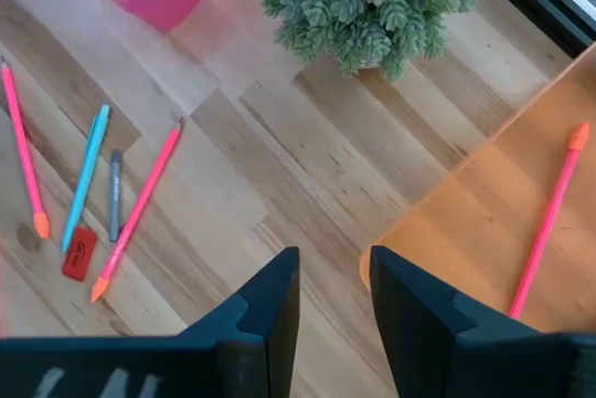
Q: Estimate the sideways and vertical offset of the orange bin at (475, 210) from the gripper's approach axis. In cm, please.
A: right: 13.6 cm and down: 6.2 cm
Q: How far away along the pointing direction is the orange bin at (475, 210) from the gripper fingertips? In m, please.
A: approximately 0.189 m
